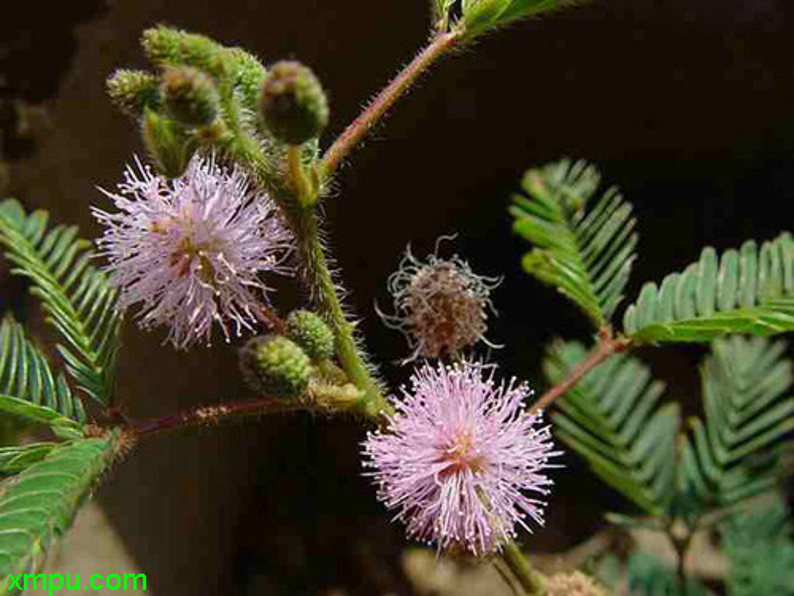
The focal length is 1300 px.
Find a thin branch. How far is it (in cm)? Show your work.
Location: (215, 415)
Edges: (131, 428), (304, 402)
Size in pixels = √((304 - 131)² + (428 - 402)²) = 175 px
Real size ≈ 1.8 cm
Depth = focal length · real size / size in pixels = 1300 · 1.8 / 175 = 13.4 cm
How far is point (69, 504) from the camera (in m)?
0.114
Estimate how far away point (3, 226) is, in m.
0.162
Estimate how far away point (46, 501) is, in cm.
11.5
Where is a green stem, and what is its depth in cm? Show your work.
Location: (318, 280)
Edges: (245, 140), (381, 414)
Size in pixels = √((381 - 245)² + (414 - 140)²) = 306 px
Real size ≈ 3.2 cm
Depth = focal length · real size / size in pixels = 1300 · 3.2 / 306 = 13.6 cm
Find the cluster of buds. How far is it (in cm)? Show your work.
Location: (215, 97)
Edges: (108, 91), (327, 107)
Size in pixels = √((327 - 108)² + (107 - 91)²) = 220 px
Real size ≈ 2.1 cm
Depth = focal length · real size / size in pixels = 1300 · 2.1 / 220 = 12.4 cm
